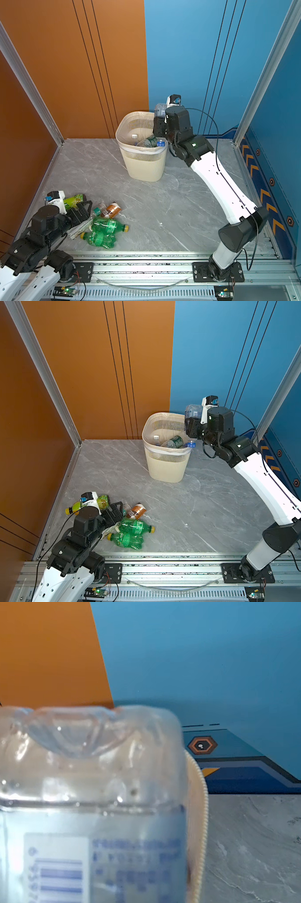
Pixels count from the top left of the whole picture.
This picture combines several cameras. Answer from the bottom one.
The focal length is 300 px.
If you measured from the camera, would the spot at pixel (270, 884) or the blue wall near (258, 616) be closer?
blue wall near (258, 616)
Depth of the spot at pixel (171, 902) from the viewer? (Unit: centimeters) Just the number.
7.1
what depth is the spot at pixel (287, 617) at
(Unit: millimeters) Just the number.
392
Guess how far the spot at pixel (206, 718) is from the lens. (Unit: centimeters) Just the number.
50.5
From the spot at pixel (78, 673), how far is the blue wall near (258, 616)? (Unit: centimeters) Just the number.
24.3
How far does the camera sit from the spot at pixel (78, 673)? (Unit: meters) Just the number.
0.441
